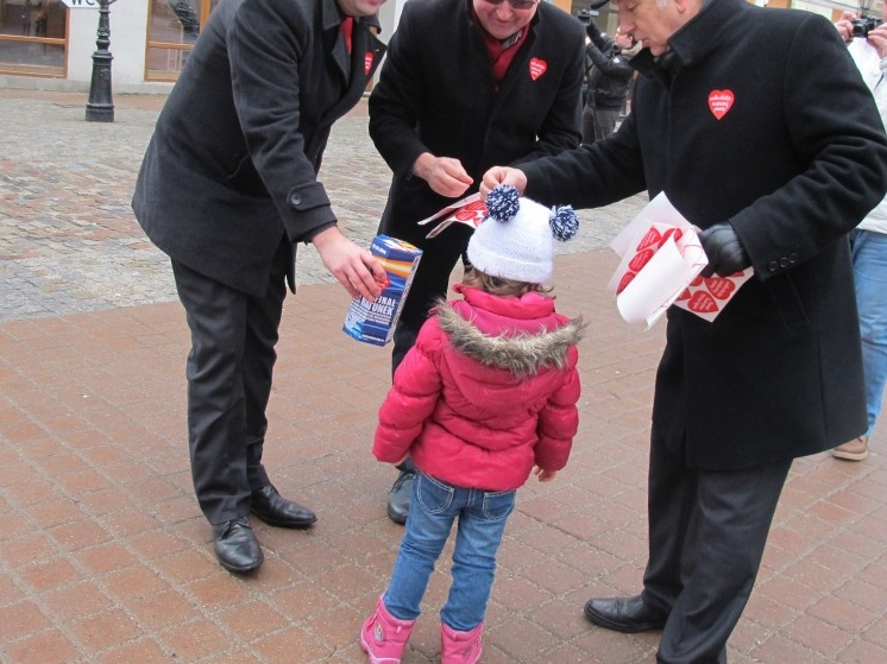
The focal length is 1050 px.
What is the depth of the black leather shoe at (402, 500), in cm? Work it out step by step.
Opposite edges: (405, 469), (394, 523)
Physical size across the line of sight ≈ 19.6 cm
Apparent size = √((405 - 394)² + (523 - 469)²) = 55 px
Depth = focal length · physical size / apparent size = 1050 · 19.6 / 55 = 374.2 cm
